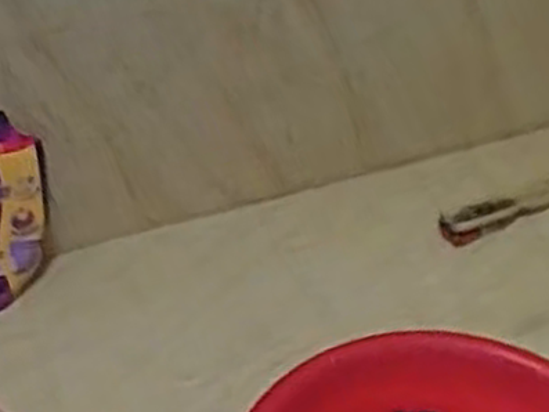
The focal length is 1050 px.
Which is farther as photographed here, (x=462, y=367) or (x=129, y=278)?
(x=129, y=278)

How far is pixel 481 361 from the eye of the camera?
901 mm

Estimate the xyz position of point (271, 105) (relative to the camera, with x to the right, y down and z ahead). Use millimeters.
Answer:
(-3, -111, 1157)

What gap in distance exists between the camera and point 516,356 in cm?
90.6

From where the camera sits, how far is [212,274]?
3.571ft

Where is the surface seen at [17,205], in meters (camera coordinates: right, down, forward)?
(-0.251, -0.001, 1.029)

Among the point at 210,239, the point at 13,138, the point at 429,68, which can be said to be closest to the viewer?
the point at 13,138

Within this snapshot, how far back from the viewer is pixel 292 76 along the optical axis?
1145 millimetres

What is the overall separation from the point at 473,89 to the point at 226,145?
33.6 centimetres

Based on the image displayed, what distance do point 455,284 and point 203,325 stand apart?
29.9cm

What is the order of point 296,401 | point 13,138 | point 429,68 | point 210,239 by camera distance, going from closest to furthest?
point 296,401 → point 13,138 → point 210,239 → point 429,68

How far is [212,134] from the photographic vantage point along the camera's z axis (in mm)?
1145

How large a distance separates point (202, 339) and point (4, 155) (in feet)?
0.858

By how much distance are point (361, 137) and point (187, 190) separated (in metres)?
0.220

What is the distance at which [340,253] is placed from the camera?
1158 millimetres

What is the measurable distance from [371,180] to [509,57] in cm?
23.5

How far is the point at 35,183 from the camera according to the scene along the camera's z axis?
1037 millimetres

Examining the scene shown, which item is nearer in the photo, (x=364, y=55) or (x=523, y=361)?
(x=523, y=361)

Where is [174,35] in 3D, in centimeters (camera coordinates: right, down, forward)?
(-10.0, -17.2, 105.8)

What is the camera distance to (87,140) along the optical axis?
43.65 inches

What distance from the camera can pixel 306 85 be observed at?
3.815 ft

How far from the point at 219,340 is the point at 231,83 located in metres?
0.276
